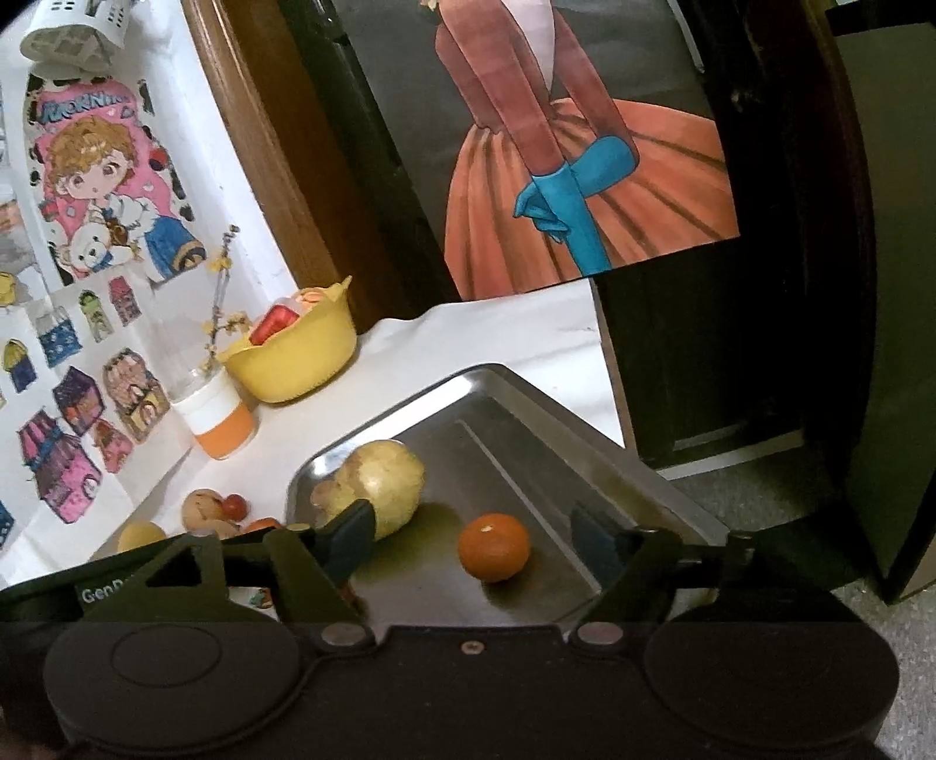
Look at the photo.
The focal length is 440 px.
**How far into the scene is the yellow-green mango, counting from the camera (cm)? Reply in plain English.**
23.6 cm.

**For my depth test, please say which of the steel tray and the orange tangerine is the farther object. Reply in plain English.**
The steel tray is deeper.

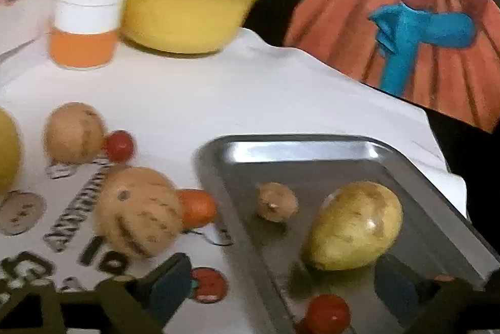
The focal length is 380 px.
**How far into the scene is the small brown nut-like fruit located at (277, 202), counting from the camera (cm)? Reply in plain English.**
24.8 cm.

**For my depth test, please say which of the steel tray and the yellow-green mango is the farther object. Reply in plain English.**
The steel tray is deeper.

